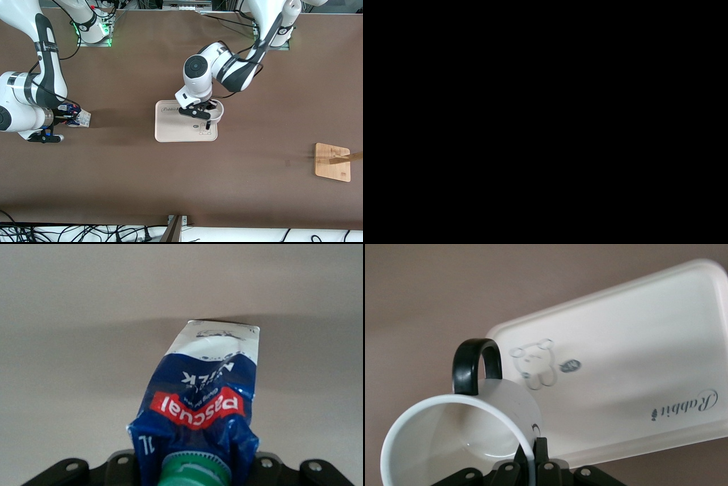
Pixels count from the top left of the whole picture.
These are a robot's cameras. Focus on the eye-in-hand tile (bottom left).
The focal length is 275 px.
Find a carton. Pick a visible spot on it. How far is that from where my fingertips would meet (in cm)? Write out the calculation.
Where the fingertips would meet: pixel (198, 439), depth ≈ 16.4 cm
Carton: pixel (203, 394), depth ≈ 13.0 cm
Forward = object depth − fingertip depth = 13.0 − 16.4 = -3.4 cm
Right of the fingertips ≈ 0.5 cm
Down from the fingertips ≈ -3.4 cm
Distance = √(forward² + right² + down²) = √((-3.4)² + 0.5² + (-3.4)²) = 4.8 cm
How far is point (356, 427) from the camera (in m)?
0.361
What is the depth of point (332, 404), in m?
0.342
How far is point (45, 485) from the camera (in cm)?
10.0
